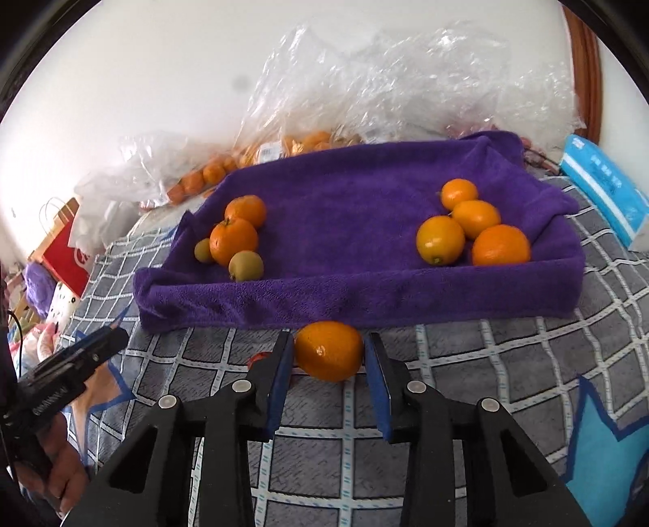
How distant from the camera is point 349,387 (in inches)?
4.90

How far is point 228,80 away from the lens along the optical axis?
32.3cm

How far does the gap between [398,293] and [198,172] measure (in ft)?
1.322

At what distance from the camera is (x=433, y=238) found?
0.494 feet

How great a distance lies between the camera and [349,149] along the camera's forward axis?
263 millimetres

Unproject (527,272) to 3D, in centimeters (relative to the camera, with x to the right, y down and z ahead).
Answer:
(11.1, -0.2, 10.8)

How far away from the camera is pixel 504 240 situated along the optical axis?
0.121 m

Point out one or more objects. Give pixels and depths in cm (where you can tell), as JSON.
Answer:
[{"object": "purple towel-lined tray", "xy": [357, 296], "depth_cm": 13.1}, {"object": "blue packet", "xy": [604, 191]}, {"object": "orange kumquat", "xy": [329, 351], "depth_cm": 10.7}]

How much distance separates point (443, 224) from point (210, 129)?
1.546 feet

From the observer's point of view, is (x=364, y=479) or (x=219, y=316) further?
(x=219, y=316)

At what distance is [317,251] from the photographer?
199mm

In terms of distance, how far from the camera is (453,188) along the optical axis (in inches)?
7.21

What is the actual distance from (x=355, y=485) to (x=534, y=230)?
0.200 meters

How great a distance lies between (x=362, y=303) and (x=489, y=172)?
0.209 meters

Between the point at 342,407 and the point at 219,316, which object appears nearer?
the point at 342,407

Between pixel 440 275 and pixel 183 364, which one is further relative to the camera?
pixel 183 364

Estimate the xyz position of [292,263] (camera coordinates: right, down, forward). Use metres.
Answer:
(-0.029, -0.010, 0.194)

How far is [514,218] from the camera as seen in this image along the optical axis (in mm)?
162
